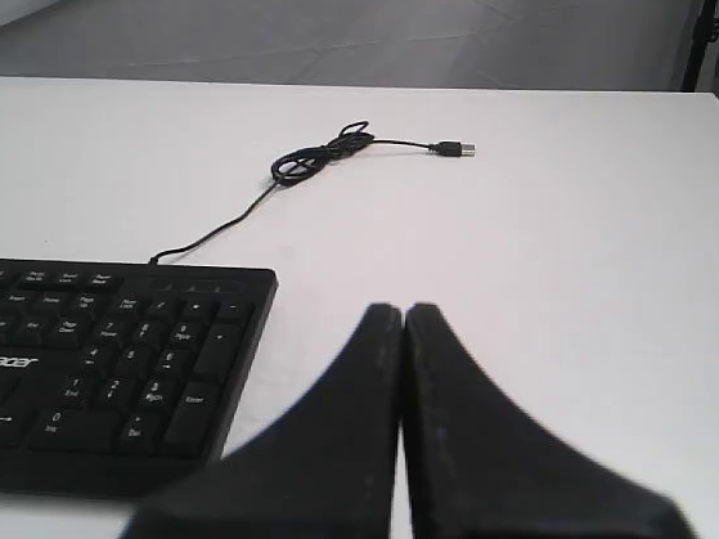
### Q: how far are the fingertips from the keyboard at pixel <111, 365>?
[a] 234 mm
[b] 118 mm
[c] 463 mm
a

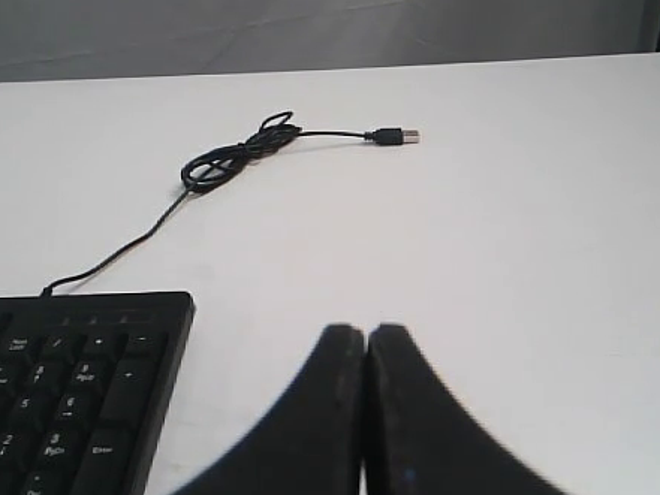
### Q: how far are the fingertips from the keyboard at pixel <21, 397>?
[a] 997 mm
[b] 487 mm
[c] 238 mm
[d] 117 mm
c

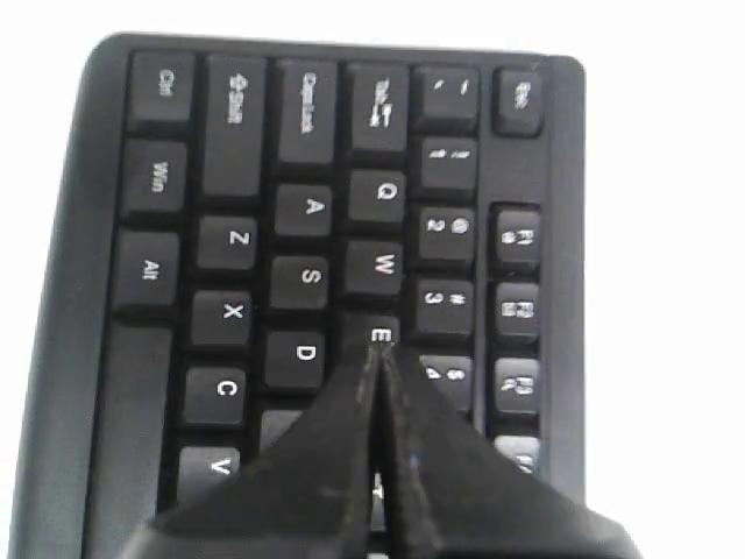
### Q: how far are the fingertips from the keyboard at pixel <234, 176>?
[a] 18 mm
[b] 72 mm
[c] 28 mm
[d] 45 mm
b

